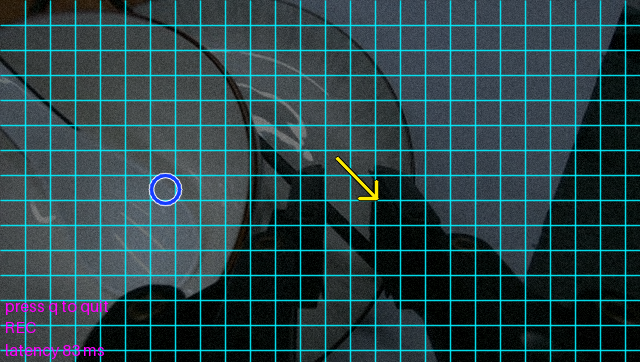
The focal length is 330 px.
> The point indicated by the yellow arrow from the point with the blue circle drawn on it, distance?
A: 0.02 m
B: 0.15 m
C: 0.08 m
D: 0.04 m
C
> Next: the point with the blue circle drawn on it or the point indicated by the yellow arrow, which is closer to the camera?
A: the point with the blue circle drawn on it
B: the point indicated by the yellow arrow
B
